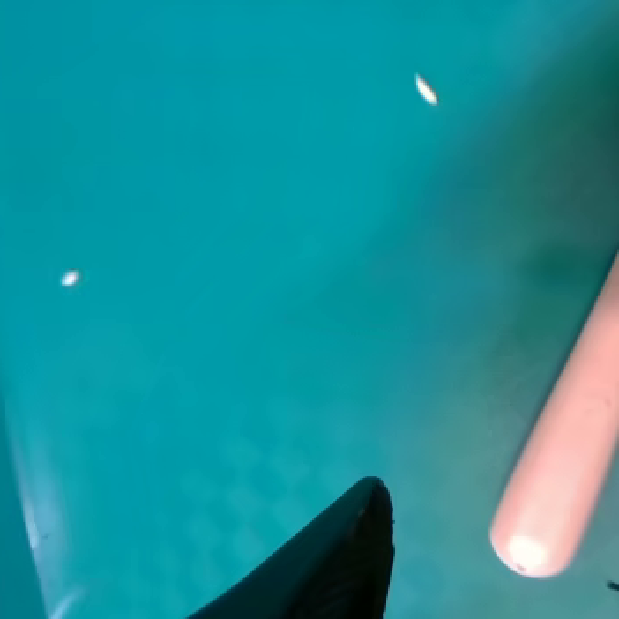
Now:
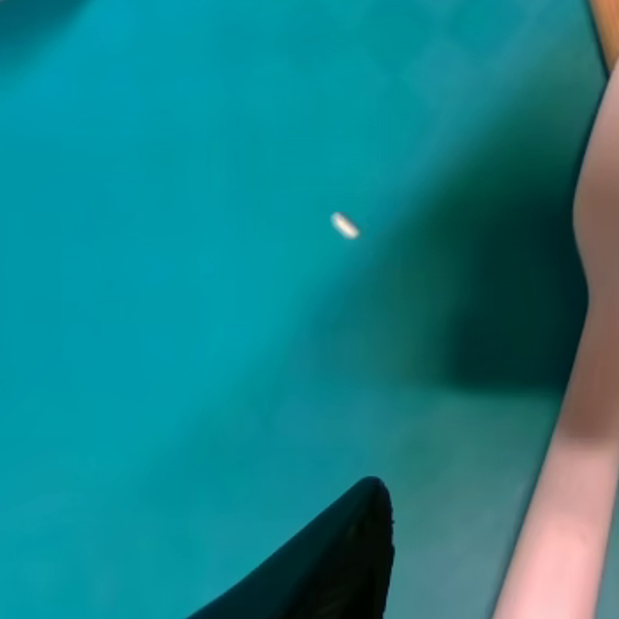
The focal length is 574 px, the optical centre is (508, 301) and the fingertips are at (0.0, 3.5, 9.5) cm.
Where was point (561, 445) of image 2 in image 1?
[599, 313]
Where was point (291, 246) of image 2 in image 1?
[378, 106]
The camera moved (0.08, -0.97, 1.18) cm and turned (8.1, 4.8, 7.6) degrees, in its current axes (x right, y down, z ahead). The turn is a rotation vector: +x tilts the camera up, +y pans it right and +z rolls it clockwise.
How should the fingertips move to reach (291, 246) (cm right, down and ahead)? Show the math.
Same point in image 1: (378, 106)
Lens distortion: small
Corrected for the turn = (378, 106) rotated by (-8.1, -4.8, -7.6) degrees = (313, 211)
Parallax in y = 211 − 246 = -35 px
Pixels from centre = 211 − 301 = -90 px
Depth = (focal length × move down − pixels from centre × move ahead) / parallax = (574 × (-0.97) − (-90) × 1.18) / (-35) = (-556.78 − (-106.2)) / (-35) = -450.58 / (-35) = 12.9 cm
Right of the camera = (x − centre x) × depth / focal length = (291 − 508) × 12.9 / 574 = -4.9 cm
Down from the camera = (y − centre y) × depth / focal length = (246 − 301) × 12.9 / 574 = -1.2 cm
Offset = (right, down, depth) − fingertips = (-4.9, -1.2, 12.9) − (0.0, 3.5, 9.5) = (-4.9, -4.7, 3.4) cm
Is that point where the fingertips would close? no
